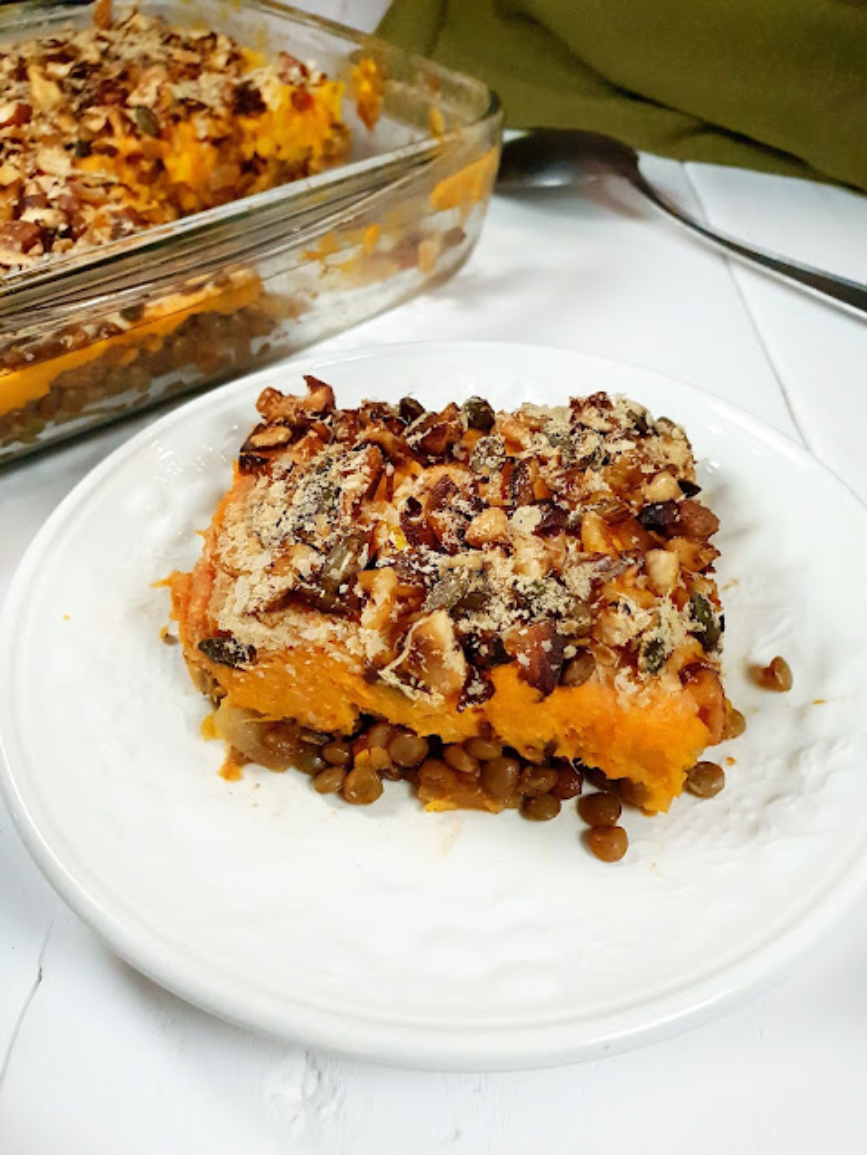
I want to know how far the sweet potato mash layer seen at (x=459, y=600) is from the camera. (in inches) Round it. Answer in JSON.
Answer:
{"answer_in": 13}
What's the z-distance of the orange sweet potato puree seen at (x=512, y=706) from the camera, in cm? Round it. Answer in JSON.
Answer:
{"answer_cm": 34}
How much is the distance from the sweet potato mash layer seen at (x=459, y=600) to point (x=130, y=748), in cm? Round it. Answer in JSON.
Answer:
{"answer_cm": 8}
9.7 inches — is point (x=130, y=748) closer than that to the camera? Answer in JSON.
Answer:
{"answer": false}
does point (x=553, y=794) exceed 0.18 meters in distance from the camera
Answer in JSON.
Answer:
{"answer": true}
